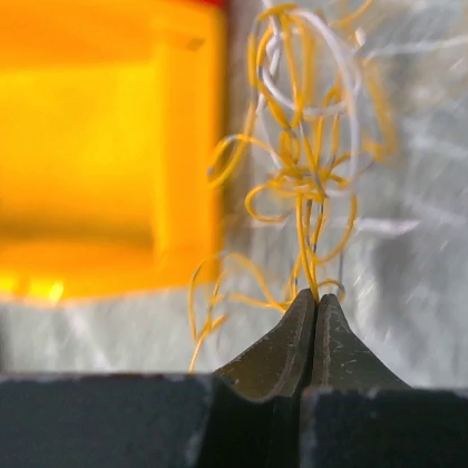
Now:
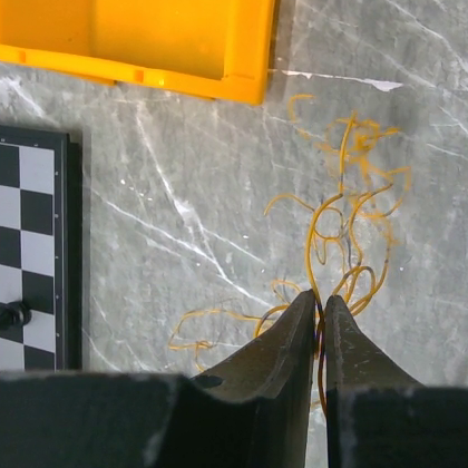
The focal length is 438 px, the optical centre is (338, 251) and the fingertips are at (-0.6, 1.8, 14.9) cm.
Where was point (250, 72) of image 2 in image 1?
[195, 240]
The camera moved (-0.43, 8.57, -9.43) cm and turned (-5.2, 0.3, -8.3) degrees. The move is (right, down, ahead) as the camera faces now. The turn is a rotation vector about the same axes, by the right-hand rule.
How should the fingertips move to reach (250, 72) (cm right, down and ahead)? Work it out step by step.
Same point in image 1: (195, 240)
Lens distortion: small
With the camera's turn undone = (195, 240) rotated by (5.2, -0.3, 8.3) degrees = (197, 179)
Disparity in y = 179 − 72 = 107 px
Pixels from centre = 179 − 251 = -72 px
Depth = (focal length × move down − pixels from centre × move ahead) / disparity = (438 × 8.57 − (-72) × (-9.43)) / 107 = (3753.66 − 678.96) / 107 = 3074.7 / 107 = 28.7 cm
Right of the camera = (x − centre x) × depth / focal length = (250 − 338) × 28.7 / 438 = -5.8 cm
Down from the camera = (y − centre y) × depth / focal length = (72 − 251) × 28.7 / 438 = -11.7 cm
From the fingertips = (right, down, depth) − fingertips = (-5.8, -11.7, 28.7) − (-0.6, 1.8, 14.9) = (-5.2, -13.5, 13.8) cm
Between the fingers? no
